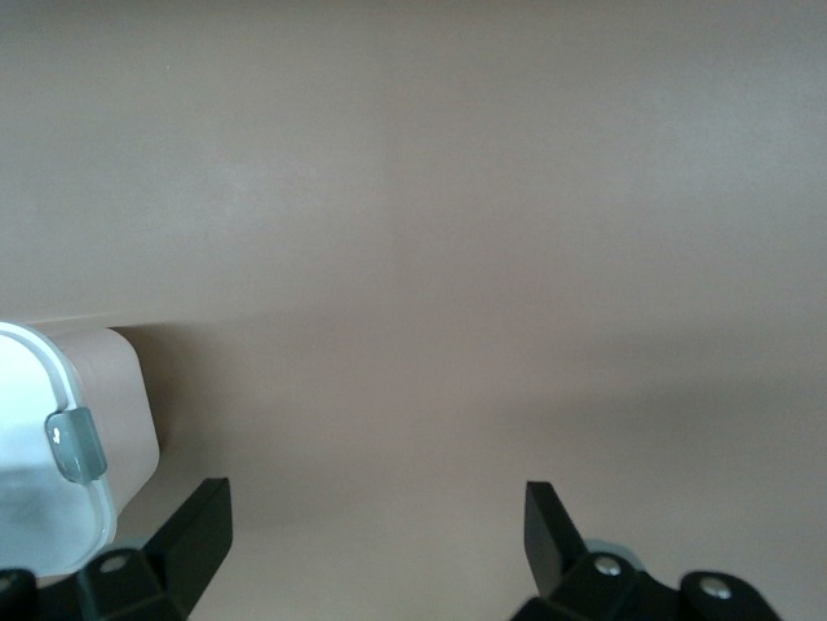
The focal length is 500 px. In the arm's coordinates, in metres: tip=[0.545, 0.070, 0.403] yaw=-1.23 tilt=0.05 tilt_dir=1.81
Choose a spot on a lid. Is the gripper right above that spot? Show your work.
Lid: pixel (58, 516)
Going straight down, the gripper lands at: (422, 325)
Offset right in the picture ≈ -0.323 m
Offset up in the picture ≈ -0.149 m
Picture right, in the arm's axes = (cos(yaw), sin(yaw)) = (cos(-1.23), sin(-1.23)) = (0.334, -0.942)
Picture up, in the arm's axes = (-sin(yaw), cos(yaw)) = (0.942, 0.334)
Move = offset right × picture right + offset up × picture up = -0.323 × (0.334, -0.942) + (-0.149) × (0.942, 0.334) = (-0.248, 0.255) m
Goal = tip + move = (0.545, 0.070) + (-0.248, 0.255) = (0.297, 0.325) m
Length of the move = √((-0.248)² + 0.255²) = 0.356 m
Lined up (within 0.02 m)? 0.356 ≥ 0.02, so no
